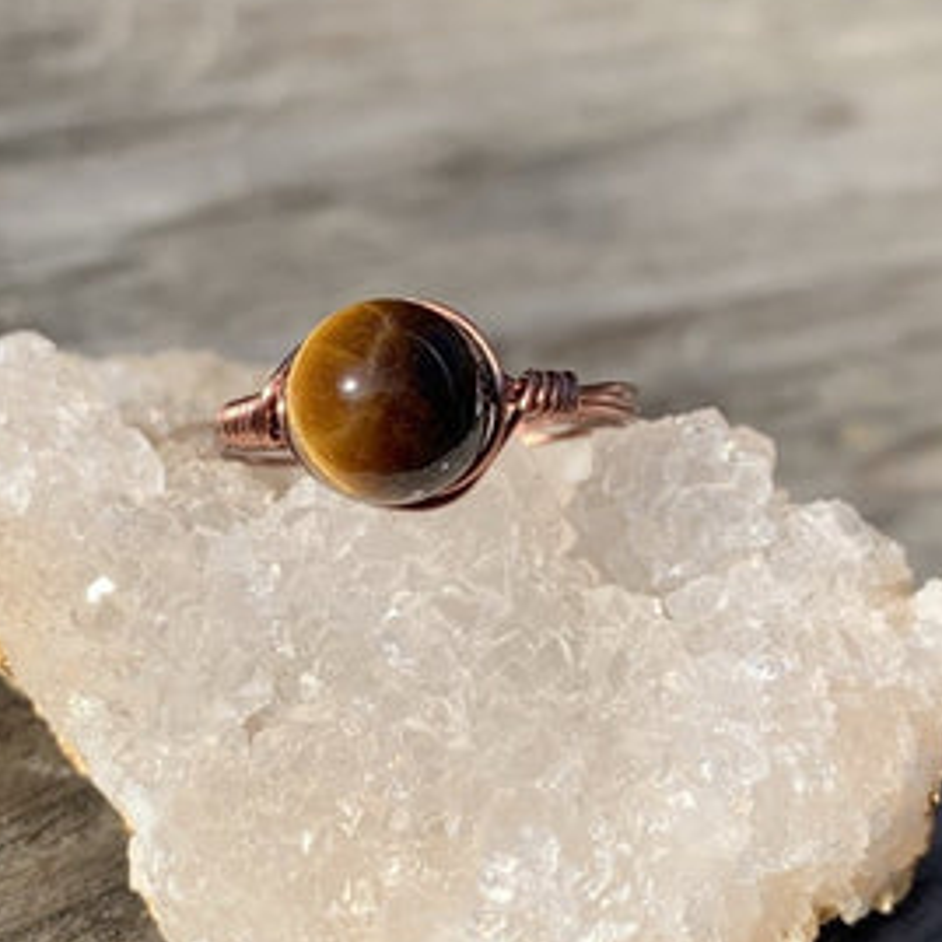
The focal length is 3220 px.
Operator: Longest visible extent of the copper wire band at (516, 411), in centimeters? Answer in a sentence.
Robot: The true length of the copper wire band at (516, 411), not its pixel size, is 2.0 centimeters.
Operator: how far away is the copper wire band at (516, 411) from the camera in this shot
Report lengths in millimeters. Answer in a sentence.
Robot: Relative to the camera, the copper wire band at (516, 411) sits at a depth of 148 millimeters.
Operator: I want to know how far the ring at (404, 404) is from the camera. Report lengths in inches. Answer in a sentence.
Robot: Along the camera's viewing axis, the ring at (404, 404) is 5.6 inches out.
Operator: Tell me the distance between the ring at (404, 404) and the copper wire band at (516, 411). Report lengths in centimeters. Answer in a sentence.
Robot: The estimated distance from the copper wire band at (516, 411) to the ring at (404, 404) is 0.9 centimeters.
